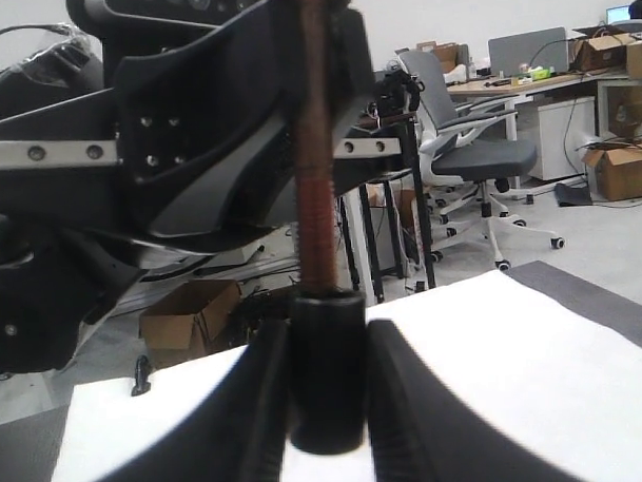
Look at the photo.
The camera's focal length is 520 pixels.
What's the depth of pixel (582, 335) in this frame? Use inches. roughly 22.4 inches
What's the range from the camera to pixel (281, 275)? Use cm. roughly 303.3 centimeters
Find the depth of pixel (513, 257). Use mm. roughly 2625 millimeters
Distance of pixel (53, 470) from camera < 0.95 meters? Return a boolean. true
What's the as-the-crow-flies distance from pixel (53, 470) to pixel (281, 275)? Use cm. roughly 249.9 centimeters
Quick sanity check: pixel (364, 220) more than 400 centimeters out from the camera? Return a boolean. false
